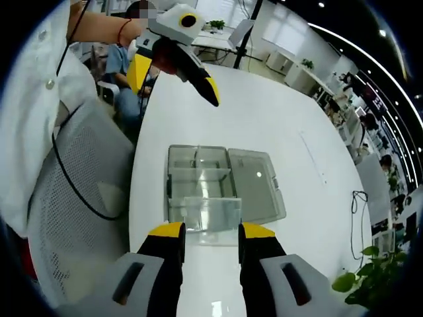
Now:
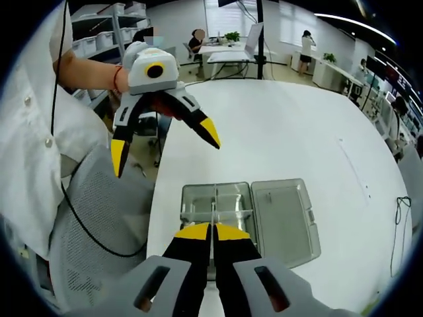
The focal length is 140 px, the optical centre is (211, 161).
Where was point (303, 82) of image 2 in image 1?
[275, 79]
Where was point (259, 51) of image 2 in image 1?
[242, 43]
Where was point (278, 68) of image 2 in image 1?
[254, 62]
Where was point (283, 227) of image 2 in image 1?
[253, 188]
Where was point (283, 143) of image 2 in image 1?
[252, 125]
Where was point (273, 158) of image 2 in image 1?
[243, 135]
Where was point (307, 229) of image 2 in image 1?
[271, 193]
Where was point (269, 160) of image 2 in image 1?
[240, 135]
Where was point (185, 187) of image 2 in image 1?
[171, 147]
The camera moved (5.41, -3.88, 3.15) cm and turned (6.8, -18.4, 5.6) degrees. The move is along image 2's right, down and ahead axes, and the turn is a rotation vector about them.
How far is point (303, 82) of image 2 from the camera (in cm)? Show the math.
In image 1: (275, 79)
Lens distortion: too large to triangulate
Depth by eye ~ 251.6 cm
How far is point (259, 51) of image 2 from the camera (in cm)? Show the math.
In image 1: (242, 43)
Lens distortion: too large to triangulate
Depth by eye ~ 64.1 cm
